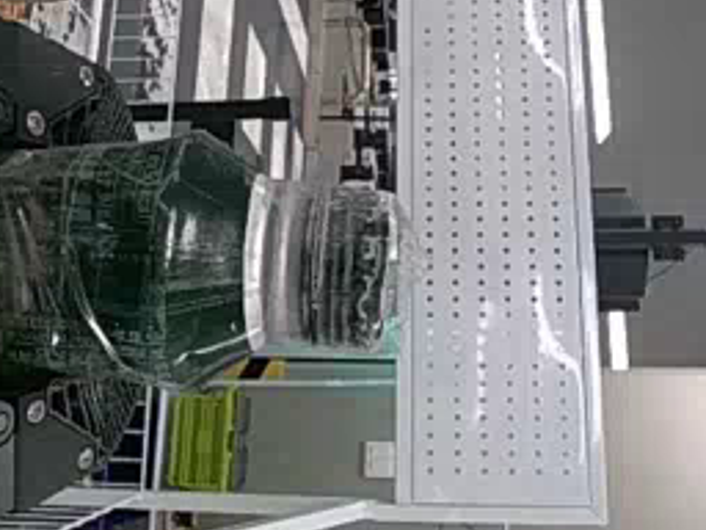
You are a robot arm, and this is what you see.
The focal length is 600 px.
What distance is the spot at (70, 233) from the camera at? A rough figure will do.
0.12m
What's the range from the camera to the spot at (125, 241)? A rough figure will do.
0.11m
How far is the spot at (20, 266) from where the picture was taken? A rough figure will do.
0.12m
